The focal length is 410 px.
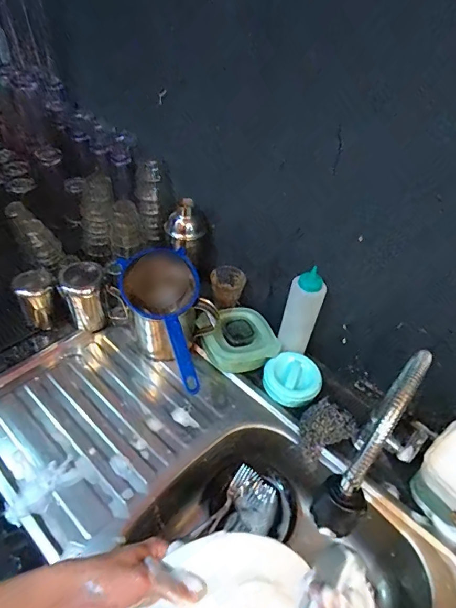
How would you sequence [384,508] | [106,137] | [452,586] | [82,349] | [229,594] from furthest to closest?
1. [106,137]
2. [82,349]
3. [384,508]
4. [452,586]
5. [229,594]

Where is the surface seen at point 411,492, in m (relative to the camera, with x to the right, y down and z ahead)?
(0.282, 0.289, 0.629)

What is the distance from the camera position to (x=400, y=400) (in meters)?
0.390

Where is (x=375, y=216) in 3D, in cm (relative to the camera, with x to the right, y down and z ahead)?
(21.5, -12.8, 59.8)

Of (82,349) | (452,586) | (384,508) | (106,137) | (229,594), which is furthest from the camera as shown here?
(106,137)

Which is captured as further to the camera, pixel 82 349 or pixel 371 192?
pixel 82 349

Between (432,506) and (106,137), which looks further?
(106,137)

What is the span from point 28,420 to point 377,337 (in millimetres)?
598

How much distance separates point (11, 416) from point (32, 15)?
2.589 feet

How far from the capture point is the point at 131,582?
359 millimetres

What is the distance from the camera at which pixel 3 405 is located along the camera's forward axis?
671 mm

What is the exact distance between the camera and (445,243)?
0.556 metres

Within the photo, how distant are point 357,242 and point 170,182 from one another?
0.411 m

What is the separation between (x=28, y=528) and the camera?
0.545 metres

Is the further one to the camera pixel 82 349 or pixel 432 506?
pixel 82 349

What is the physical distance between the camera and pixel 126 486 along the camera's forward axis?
23.65 inches

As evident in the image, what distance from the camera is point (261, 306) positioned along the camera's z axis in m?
0.860

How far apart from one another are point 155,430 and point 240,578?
0.307 m

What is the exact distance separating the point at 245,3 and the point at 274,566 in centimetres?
74.8

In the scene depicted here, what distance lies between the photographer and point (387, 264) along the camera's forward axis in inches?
24.08

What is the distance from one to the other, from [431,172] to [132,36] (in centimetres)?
65.5

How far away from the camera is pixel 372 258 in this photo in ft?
2.045

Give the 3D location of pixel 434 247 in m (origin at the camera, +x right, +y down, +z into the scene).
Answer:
(0.286, -0.079, 0.566)
